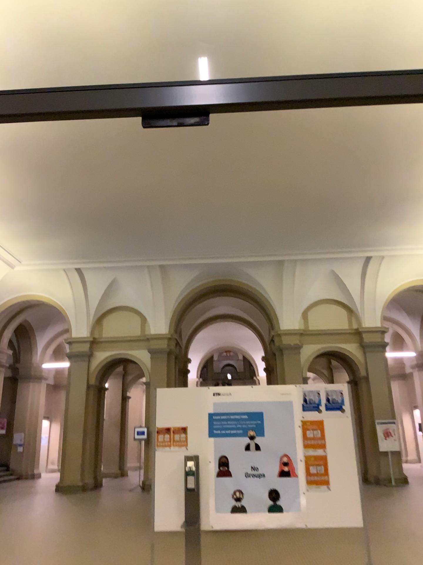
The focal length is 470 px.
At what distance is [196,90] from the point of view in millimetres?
1347

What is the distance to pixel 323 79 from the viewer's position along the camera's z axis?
4.42ft

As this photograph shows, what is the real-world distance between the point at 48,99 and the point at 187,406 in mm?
3438

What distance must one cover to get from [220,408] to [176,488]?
30.5 inches

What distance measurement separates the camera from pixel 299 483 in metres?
4.08

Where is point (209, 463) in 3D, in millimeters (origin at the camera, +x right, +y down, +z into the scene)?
(-11, 1656, 4156)

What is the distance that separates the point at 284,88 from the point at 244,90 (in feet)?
0.37

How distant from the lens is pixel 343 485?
13.3ft

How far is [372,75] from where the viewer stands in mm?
1347

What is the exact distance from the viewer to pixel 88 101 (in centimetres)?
135

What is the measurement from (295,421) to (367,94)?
3463 millimetres

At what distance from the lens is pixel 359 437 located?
425cm

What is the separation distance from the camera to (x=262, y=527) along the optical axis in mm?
3979

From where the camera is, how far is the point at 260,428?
425cm

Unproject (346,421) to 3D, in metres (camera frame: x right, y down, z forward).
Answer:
(1.22, 1.30, 4.21)

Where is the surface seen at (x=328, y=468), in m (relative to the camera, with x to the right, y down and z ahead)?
(1.03, 1.68, 4.11)
